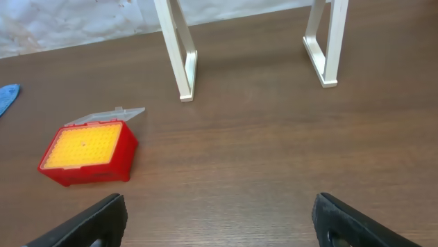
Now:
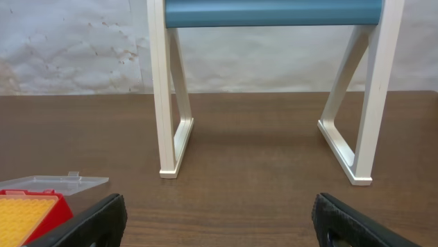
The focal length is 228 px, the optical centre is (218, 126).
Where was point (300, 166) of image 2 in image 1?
[285, 79]
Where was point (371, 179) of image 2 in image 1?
[336, 82]
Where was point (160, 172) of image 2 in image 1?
[180, 98]
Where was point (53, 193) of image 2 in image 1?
[116, 120]
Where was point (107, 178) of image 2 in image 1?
[143, 108]
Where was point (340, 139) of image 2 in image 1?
[319, 52]
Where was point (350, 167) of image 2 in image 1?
[322, 74]
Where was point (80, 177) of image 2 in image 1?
[124, 110]
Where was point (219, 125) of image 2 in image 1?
[219, 53]
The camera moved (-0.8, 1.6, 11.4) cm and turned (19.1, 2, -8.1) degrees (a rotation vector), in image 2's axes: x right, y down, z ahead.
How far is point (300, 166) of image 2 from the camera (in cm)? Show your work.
Same point in image 1: (285, 79)
Lens distortion: small
With the camera's turn undone = (285, 79) rotated by (-19.1, -2, 8.1) degrees = (277, 165)
Parallax in x = 277 - 300 = -23 px
Pixels from centre = 277 - 218 = 59 px
Depth = (focal length * move right - pixels from centre * move ahead) / parallax = (228 * (-0.8) - 59 * 11.4) / (-23) = (-182.4 - 672.6) / (-23) = -855 / (-23) = 37.2 cm
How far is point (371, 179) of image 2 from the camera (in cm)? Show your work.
Same point in image 1: (336, 82)
Lens distortion: small
With the camera's turn undone = (336, 82) rotated by (-19.1, -2, 8.1) degrees = (326, 175)
Parallax in x = 326 - 371 = -45 px
Pixels from centre = 326 - 218 = 108 px
Depth = (focal length * move right - pixels from centre * move ahead) / parallax = (228 * (-0.8) - 108 * 11.4) / (-45) = (-182.4 - 1231.2) / (-45) = -1413.6 / (-45) = 31.4 cm
